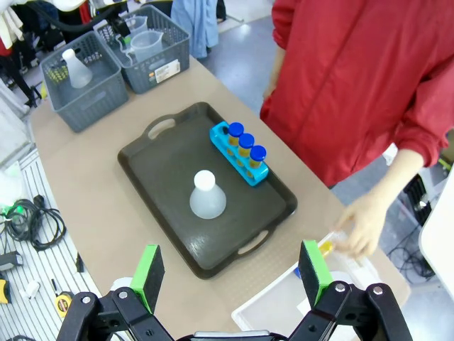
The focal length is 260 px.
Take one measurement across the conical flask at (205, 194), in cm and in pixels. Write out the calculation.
Actual size ≈ 7.6 cm
Edges: (191, 194), (225, 194)
Size in pixels = 225 − 191 = 34 px
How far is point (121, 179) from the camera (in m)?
0.624
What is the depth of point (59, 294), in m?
0.600
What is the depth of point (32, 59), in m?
2.006
